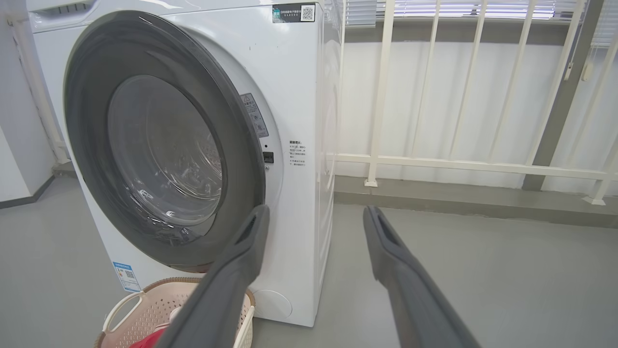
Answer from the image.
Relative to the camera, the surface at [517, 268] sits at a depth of 83 cm.
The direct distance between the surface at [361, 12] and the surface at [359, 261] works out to 115 cm.
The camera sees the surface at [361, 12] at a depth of 112 cm.
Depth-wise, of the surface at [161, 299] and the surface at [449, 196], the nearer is the surface at [161, 299].
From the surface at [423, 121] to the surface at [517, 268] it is 80 cm.
